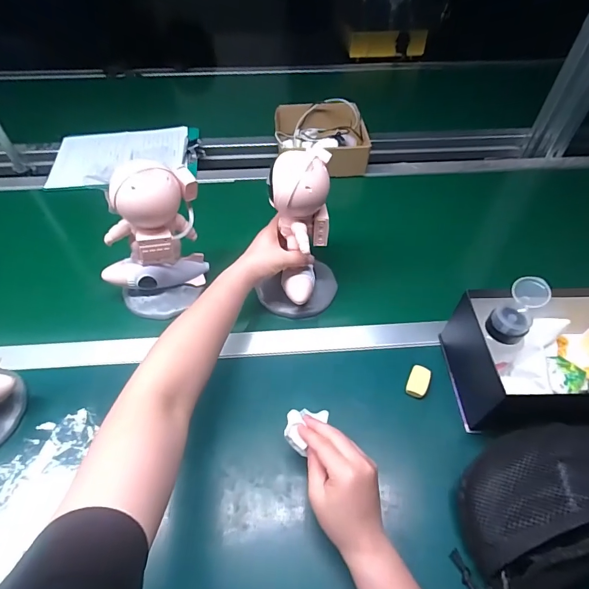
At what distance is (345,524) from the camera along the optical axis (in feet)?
1.160

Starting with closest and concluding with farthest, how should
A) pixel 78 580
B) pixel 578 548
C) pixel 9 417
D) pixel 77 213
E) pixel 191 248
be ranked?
pixel 78 580, pixel 578 548, pixel 9 417, pixel 191 248, pixel 77 213

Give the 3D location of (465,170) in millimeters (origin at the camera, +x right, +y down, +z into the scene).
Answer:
(395, -286, 877)

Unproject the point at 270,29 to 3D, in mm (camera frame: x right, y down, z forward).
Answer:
(-101, -1137, 1632)

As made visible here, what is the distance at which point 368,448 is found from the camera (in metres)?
0.475

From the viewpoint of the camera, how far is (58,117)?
3.339 ft

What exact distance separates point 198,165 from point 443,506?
2.599 feet

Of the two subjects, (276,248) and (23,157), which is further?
(23,157)

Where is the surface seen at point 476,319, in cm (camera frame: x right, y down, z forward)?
(22.5, 3.2, 47.0)

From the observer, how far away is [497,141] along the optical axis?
1010 millimetres

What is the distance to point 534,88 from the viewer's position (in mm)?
984

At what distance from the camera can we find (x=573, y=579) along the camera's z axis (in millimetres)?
354

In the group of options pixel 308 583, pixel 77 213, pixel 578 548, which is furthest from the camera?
pixel 77 213

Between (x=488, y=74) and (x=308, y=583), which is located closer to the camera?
(x=308, y=583)

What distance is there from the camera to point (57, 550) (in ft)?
0.745

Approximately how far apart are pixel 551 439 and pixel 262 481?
1.073 feet

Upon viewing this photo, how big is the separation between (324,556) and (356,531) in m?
0.088

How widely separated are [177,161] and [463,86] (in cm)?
86.5

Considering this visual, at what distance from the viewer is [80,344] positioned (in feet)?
1.874

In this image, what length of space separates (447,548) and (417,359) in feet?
0.741

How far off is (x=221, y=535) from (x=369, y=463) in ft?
0.621

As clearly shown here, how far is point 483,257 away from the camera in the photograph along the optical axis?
4.197 ft

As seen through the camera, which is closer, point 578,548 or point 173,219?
point 578,548
